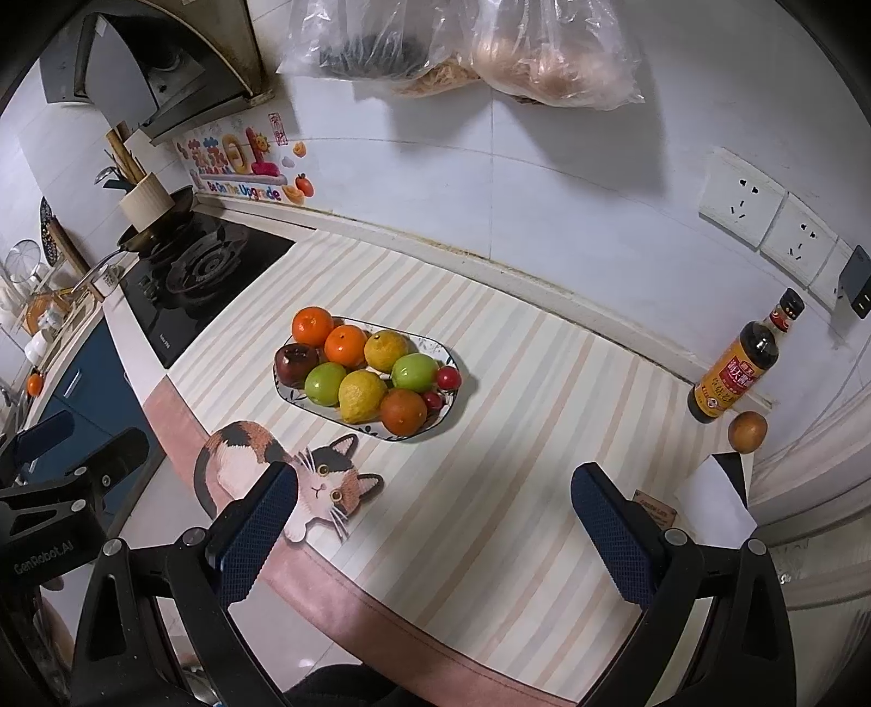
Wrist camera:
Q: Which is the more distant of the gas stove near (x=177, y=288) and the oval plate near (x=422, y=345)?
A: the gas stove
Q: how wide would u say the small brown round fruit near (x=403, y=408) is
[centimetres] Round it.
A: 5 centimeters
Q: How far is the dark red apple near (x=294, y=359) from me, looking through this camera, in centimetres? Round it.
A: 42 centimeters
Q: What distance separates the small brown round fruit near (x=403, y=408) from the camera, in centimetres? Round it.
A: 37 centimeters
